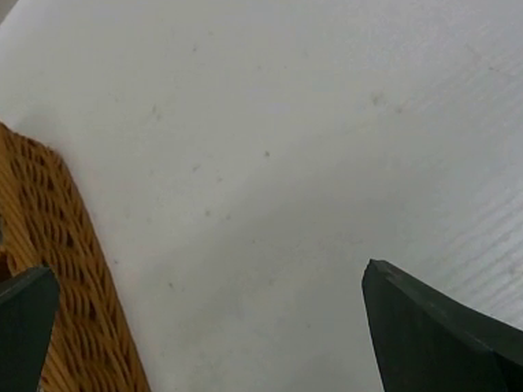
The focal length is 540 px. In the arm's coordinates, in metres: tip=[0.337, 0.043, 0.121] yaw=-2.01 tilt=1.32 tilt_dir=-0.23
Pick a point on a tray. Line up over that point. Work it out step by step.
Tray: pixel (81, 325)
Where the gripper would land: (369, 319)
Offset right in the image ≈ -0.138 m
Offset up in the image ≈ 0.008 m
Image right, in the arm's axes = (cos(yaw), sin(yaw)) = (cos(-2.01), sin(-2.01)) = (-0.425, -0.905)
Image up, in the arm's axes = (-sin(yaw), cos(yaw)) = (0.905, -0.425)
Move = offset right × image right + offset up × image up = -0.138 × (-0.425, -0.905) + 0.008 × (0.905, -0.425) = (0.066, 0.121) m
Target = tip + move = (0.337, 0.043) + (0.066, 0.121) = (0.403, 0.164) m
Length of the move = √(0.066² + 0.121²) = 0.138 m
Lined up before moving (within 0.02 m)? 0.138 ≥ 0.02, so no
